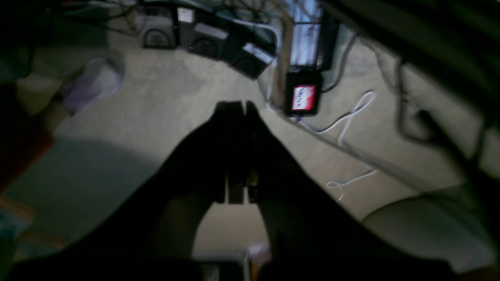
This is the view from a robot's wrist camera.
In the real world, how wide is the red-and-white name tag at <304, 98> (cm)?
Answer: 6 cm
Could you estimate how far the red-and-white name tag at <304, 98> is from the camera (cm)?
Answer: 68 cm
